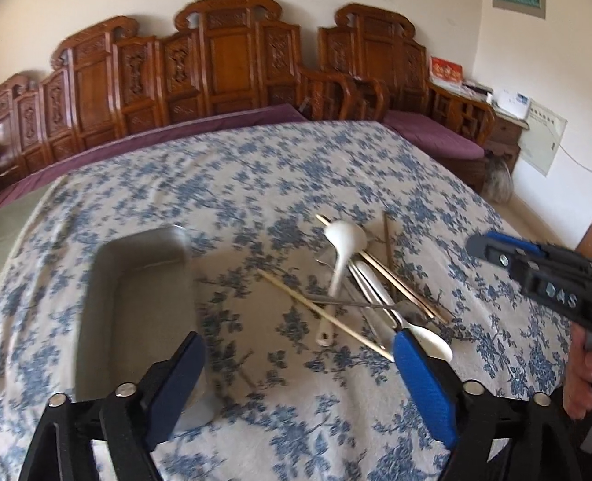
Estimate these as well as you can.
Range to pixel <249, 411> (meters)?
~0.193 meters.
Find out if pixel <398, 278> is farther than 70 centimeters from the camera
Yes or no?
No.
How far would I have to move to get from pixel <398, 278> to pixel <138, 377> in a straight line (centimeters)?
~29.9 centimeters.
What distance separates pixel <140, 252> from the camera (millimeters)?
~291 millimeters.
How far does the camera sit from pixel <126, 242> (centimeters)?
~27.8 centimeters.
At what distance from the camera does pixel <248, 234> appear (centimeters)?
~36.0 centimeters.
